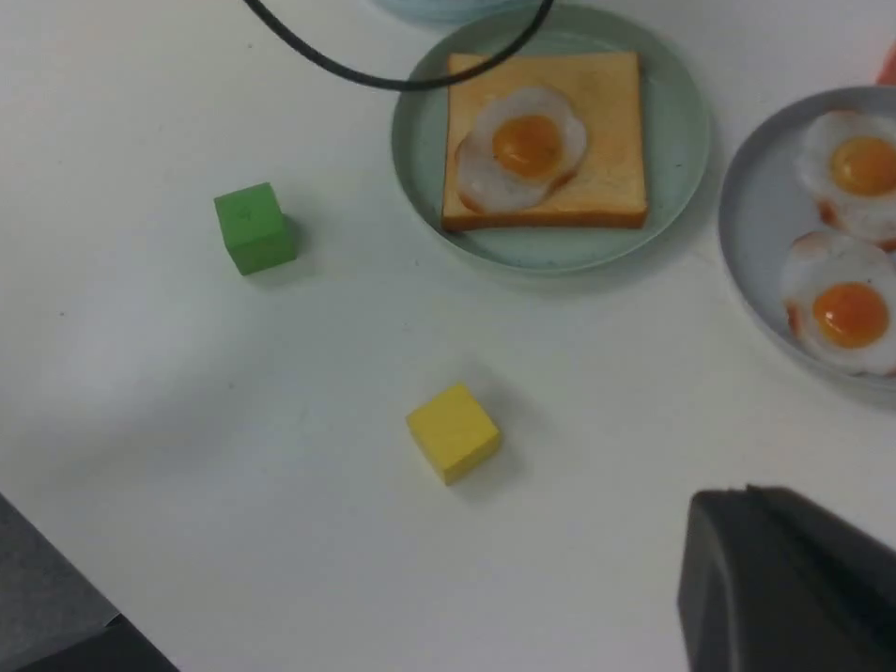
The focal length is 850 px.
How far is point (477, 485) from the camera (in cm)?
45.2
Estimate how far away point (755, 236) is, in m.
0.49
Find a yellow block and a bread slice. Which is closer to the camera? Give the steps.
Yellow block: at (455, 433), depth ≈ 42.8 cm
Bread slice: at (597, 200), depth ≈ 48.5 cm
Compare the depths: 42.8 < 48.5
Closer: yellow block
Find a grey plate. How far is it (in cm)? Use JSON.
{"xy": [768, 212], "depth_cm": 49.0}
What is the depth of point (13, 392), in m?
0.49
